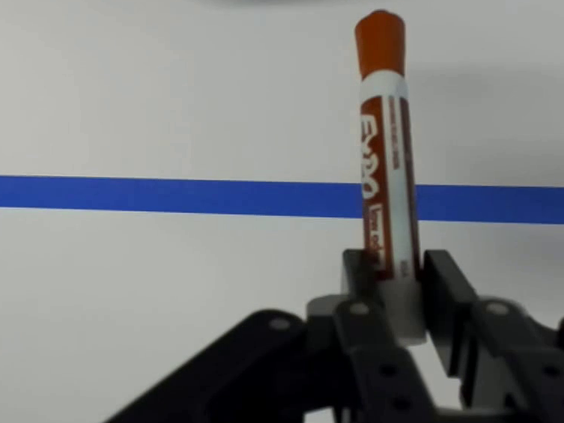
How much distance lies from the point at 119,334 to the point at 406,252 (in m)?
0.310

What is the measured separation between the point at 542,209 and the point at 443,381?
0.452 ft

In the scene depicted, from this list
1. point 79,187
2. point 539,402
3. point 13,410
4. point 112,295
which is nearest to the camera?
point 539,402

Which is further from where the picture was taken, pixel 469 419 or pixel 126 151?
pixel 126 151

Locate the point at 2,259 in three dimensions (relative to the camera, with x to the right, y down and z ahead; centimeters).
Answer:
(-20.6, 3.5, 40.8)

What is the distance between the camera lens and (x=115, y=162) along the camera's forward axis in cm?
35.7

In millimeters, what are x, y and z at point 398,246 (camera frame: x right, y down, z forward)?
(36, 11, 170)

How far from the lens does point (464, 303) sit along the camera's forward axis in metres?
0.130

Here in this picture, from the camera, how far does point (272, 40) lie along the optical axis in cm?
30.8

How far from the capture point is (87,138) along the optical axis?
1.158ft

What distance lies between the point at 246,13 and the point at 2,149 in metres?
0.188

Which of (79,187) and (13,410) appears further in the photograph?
(13,410)

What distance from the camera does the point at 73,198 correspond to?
0.374m

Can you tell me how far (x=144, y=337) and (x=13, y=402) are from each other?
0.508 ft

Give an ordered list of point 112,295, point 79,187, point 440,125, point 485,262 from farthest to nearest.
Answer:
point 112,295 → point 79,187 → point 485,262 → point 440,125

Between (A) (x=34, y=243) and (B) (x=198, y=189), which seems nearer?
(B) (x=198, y=189)

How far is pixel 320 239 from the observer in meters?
0.357

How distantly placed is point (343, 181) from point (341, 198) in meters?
0.012

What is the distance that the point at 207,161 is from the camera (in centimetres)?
34.6

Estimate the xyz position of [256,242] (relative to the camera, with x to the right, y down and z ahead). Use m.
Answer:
(-0.017, 0.021, 0.366)

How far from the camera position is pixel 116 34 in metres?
0.321

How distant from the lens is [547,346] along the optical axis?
0.107 meters

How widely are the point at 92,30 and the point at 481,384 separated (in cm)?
29.4
